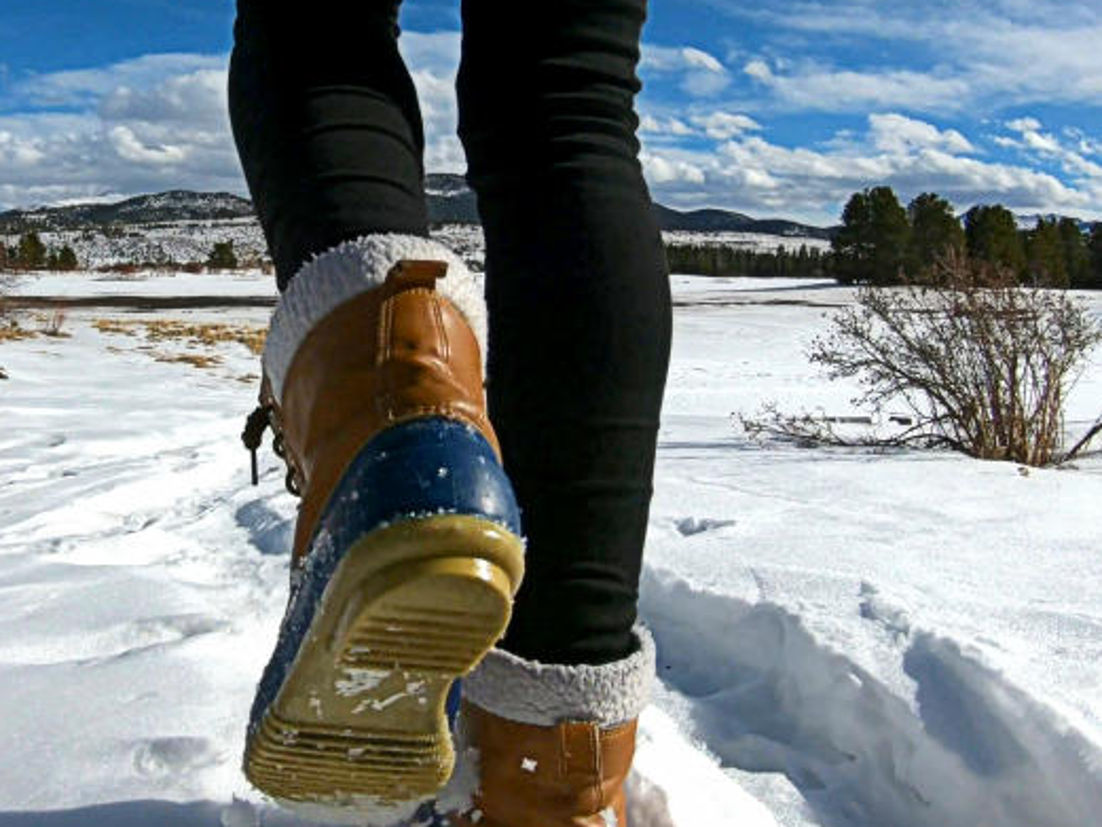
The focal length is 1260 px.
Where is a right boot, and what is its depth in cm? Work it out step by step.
Location: (381, 527)
Opposite edges: (364, 819), (394, 235)
Apparent span = √((394 − 364)² + (819 − 235)²) = 585 px
Actual span ≈ 27.0 cm
Depth = focal length × actual span / apparent span = 1260 × 27.0 / 585 = 58.2 cm
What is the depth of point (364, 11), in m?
0.648
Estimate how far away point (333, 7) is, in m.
0.642
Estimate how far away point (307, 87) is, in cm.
63.7
